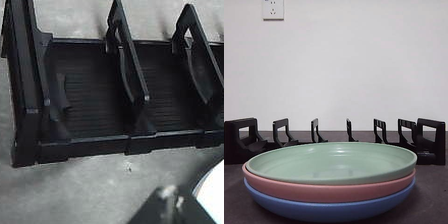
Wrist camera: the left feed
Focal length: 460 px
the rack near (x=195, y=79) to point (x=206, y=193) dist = 112 mm
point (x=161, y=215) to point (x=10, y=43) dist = 301 mm
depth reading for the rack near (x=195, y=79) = 428 mm
